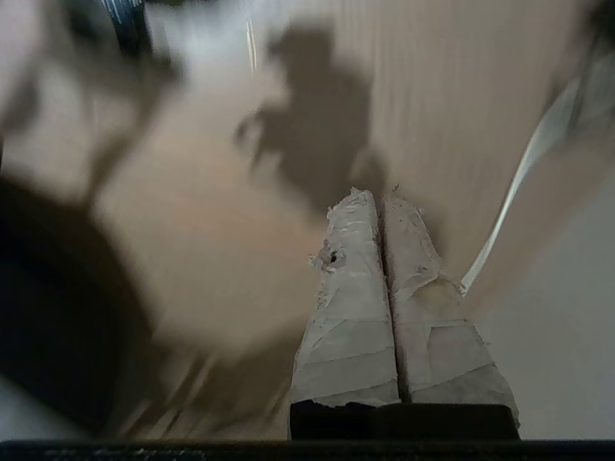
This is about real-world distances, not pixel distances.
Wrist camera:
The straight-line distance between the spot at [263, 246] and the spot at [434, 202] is 238 mm.
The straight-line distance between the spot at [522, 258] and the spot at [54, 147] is 642 mm.
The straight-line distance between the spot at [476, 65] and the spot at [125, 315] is 553 mm.
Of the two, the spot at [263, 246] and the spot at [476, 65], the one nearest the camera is the spot at [476, 65].
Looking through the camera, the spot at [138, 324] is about 591 mm away.
